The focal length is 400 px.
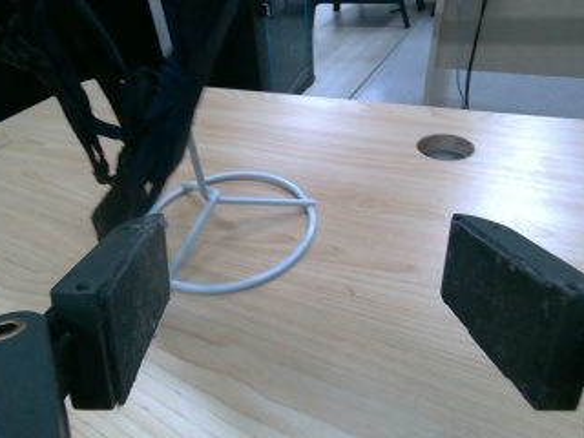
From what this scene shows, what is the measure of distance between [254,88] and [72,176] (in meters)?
1.197

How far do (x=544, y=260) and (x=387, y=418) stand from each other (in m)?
0.139

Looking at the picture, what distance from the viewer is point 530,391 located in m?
0.074

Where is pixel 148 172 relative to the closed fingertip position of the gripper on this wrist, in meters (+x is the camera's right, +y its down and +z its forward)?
(-0.065, -0.026, 0.055)

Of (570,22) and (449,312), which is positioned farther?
(570,22)

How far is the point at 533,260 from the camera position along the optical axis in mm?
76

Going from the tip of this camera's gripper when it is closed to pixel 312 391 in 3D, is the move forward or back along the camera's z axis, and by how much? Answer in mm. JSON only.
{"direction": "forward", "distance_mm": 87}

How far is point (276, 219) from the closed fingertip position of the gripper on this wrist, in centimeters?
19.3

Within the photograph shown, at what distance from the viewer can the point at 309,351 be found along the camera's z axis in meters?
0.216

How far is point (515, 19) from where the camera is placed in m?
1.193

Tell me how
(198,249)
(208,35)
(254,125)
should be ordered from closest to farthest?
(208,35), (198,249), (254,125)

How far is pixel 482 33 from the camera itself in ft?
4.072

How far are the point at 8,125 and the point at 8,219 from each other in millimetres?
241

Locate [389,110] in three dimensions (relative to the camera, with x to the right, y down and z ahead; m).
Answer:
(0.105, -0.118, 0.435)

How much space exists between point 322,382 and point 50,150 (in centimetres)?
40.0

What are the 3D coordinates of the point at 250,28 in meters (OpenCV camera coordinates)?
(-0.144, -0.667, 1.375)

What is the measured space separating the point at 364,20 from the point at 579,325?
3455mm

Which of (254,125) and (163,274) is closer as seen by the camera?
(163,274)

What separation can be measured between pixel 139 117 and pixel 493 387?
205 mm

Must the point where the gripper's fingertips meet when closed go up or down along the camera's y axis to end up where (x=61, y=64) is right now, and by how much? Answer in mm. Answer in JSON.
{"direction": "up", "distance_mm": 67}

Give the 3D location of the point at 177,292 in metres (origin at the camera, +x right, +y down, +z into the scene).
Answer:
(-0.074, 0.048, 0.254)

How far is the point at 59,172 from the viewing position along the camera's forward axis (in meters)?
0.390

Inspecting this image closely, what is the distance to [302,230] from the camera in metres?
0.292

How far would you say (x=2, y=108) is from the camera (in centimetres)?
105.4

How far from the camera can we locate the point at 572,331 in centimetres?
6.8

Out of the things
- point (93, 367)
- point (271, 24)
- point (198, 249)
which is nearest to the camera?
point (93, 367)

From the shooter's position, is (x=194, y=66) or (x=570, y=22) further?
(x=570, y=22)
